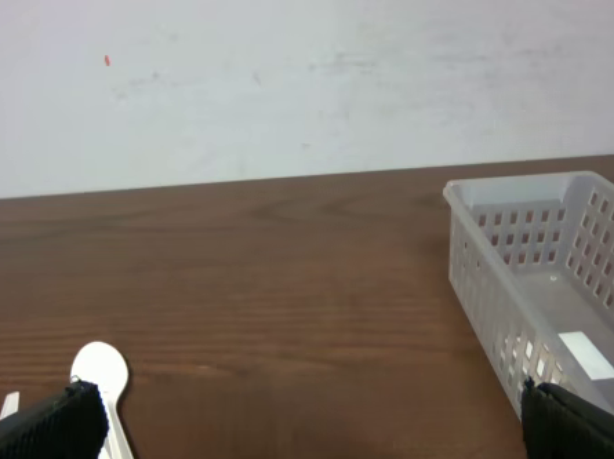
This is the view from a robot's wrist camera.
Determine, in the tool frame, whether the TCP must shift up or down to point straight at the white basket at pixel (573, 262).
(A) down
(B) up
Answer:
A
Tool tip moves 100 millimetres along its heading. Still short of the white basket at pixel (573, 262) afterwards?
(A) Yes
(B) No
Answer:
A
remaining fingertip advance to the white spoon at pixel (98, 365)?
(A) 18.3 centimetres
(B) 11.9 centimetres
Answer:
A
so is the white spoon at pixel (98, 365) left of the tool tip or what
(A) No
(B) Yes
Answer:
B
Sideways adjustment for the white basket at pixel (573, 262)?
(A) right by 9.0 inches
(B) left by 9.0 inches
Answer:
A
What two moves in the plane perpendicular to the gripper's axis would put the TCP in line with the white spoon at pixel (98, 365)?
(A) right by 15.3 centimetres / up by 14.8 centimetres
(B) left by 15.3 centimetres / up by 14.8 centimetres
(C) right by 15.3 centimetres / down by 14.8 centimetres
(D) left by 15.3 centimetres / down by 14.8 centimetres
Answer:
D
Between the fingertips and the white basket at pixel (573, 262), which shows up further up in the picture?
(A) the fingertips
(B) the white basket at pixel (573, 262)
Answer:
B
